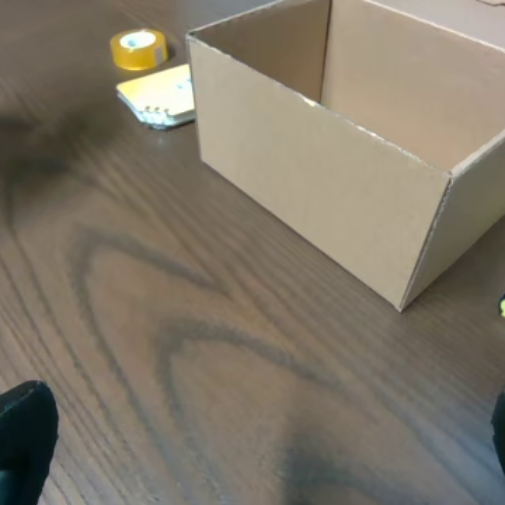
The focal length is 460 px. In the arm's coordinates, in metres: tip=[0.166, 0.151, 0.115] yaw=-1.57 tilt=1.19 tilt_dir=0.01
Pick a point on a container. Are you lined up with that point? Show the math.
Container: at (316, 198)
Spot straight below the gripper: below the image
Error right in the image ~ 0.025 m
Error up in the image ~ 0.167 m
Image right, in the arm's axes = (cos(yaw), sin(yaw)) = (cos(-1.57), sin(-1.57)) = (0.001, -1.000)
Image up, in the arm's axes = (-sin(yaw), cos(yaw)) = (1.000, 0.001)
Move = error right * image right + error up * image up = 0.025 * (0.001, -1.000) + 0.167 * (1.000, 0.001) = (0.167, -0.025) m
Goal = tip + move = (0.166, 0.151) + (0.167, -0.025) = (0.333, 0.126) m
Distance to move = sqrt(0.167**2 + (-0.025)**2) = 0.169 m
Lined up (within 0.02 m)? 0.169 >= 0.02, so no
